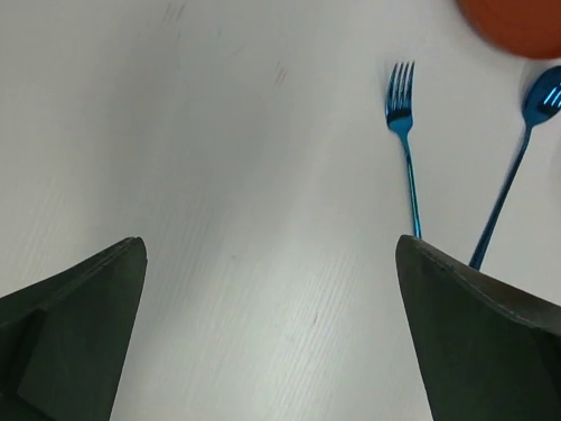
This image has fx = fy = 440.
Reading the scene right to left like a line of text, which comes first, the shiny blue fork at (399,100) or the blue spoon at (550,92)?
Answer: The blue spoon
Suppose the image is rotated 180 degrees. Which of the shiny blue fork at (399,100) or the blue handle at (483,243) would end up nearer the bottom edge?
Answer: The shiny blue fork
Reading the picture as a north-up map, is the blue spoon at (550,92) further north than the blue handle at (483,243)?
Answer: Yes
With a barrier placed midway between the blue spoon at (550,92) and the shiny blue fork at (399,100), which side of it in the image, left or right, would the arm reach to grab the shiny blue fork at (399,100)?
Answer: Left
